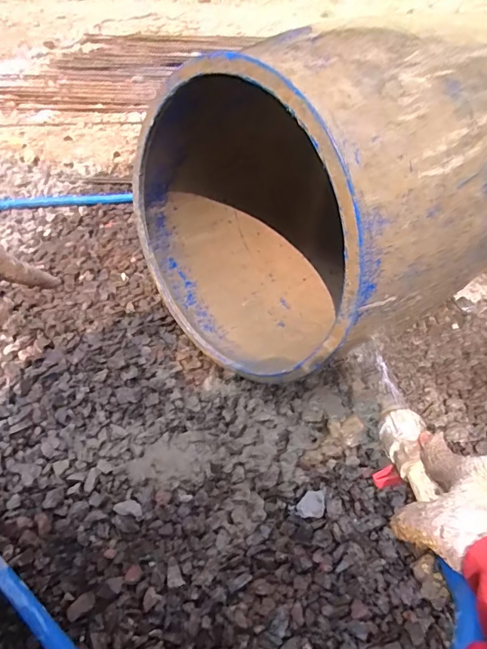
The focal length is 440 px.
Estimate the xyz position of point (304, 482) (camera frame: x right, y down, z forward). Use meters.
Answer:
(0.091, 0.236, 0.628)

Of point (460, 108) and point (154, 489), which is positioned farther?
point (154, 489)

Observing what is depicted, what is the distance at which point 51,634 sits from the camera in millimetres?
437

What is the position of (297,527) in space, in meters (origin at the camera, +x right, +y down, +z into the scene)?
(0.075, 0.280, 0.575)

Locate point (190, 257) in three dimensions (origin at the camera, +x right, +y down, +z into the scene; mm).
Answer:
(-99, -121, 849)

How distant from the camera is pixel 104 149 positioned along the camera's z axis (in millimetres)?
1600

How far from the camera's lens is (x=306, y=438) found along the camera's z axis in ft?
2.256

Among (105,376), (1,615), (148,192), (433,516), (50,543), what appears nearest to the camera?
(433,516)

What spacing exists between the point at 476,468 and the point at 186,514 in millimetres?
458

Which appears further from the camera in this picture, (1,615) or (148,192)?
(148,192)

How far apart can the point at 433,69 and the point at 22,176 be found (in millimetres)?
1301

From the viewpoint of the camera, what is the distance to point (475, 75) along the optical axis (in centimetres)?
57.8

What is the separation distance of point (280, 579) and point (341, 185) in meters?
0.477

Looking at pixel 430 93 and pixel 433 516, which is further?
pixel 430 93

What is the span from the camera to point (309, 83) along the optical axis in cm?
47.8

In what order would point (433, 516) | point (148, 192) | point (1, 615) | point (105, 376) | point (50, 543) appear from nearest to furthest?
point (433, 516) < point (1, 615) < point (50, 543) < point (148, 192) < point (105, 376)

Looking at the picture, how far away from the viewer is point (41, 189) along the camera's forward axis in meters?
1.386

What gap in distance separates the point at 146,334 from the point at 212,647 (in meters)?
0.565

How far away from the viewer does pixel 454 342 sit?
897 millimetres

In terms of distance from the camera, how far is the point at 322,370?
31.68 inches

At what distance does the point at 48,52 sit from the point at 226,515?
2.671 metres

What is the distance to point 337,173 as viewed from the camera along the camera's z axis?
0.449 meters

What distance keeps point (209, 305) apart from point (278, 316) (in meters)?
0.153
